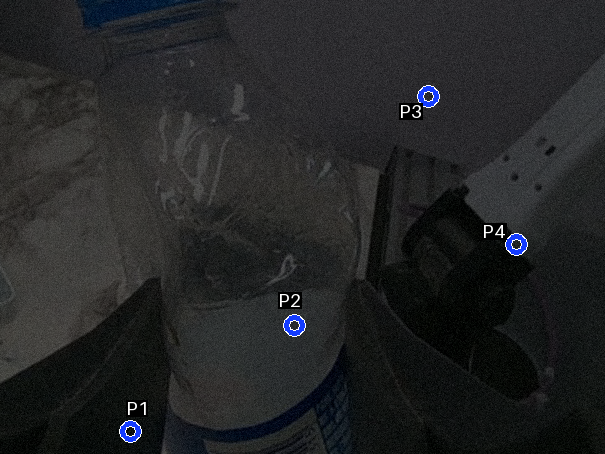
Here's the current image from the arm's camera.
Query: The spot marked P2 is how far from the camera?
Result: 13.0 cm
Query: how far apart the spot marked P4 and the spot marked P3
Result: 34.5 cm
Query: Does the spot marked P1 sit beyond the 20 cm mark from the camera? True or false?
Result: false
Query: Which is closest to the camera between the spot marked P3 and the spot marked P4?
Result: the spot marked P4
